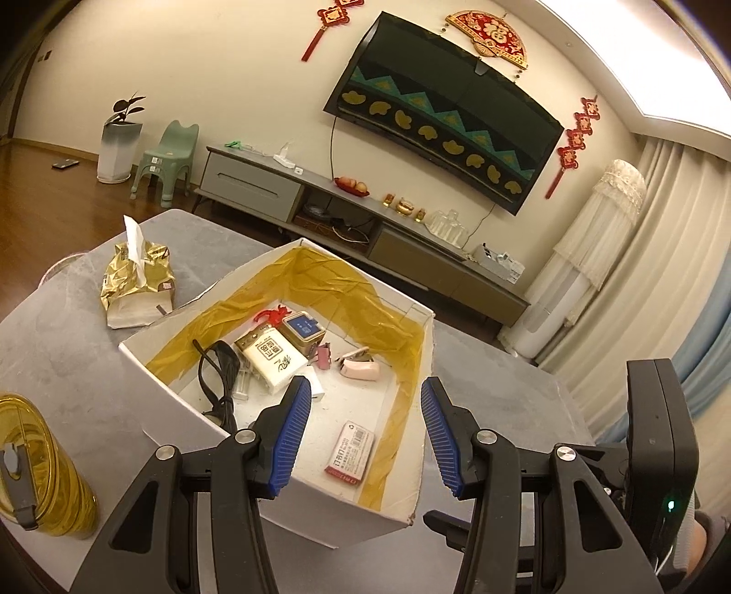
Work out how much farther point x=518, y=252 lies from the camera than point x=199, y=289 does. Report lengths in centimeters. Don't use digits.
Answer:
One hundred fifty-four centimetres.
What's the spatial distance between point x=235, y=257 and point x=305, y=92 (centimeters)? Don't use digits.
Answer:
One hundred fifty-one centimetres.
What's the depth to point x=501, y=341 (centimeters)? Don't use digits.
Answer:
One hundred ninety-seven centimetres.
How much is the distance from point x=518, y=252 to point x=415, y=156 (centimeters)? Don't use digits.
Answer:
One hundred eight centimetres.
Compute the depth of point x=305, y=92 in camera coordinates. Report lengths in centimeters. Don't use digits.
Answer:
One hundred thirty-three centimetres.
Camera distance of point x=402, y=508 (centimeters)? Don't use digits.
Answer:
Fifteen centimetres.
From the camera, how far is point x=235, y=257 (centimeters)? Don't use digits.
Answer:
Fifty centimetres.
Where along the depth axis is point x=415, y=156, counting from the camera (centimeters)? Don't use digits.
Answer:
One hundred fifty-eight centimetres.
